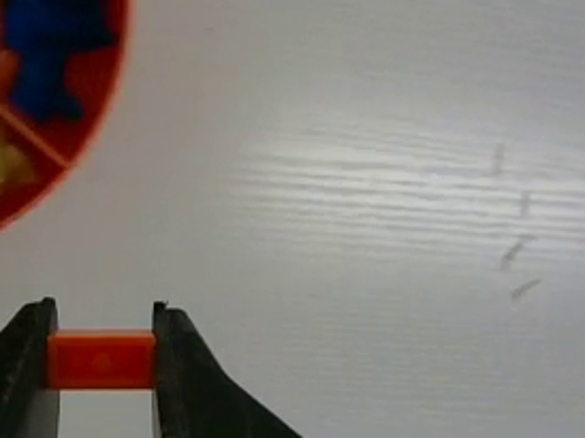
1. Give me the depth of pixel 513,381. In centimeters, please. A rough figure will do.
38 cm
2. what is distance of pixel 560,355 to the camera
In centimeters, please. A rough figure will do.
38 cm
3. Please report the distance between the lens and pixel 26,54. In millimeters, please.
278 mm
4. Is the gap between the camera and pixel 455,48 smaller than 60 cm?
yes
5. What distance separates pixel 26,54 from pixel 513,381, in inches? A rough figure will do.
10 in
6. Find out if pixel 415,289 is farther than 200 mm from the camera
yes
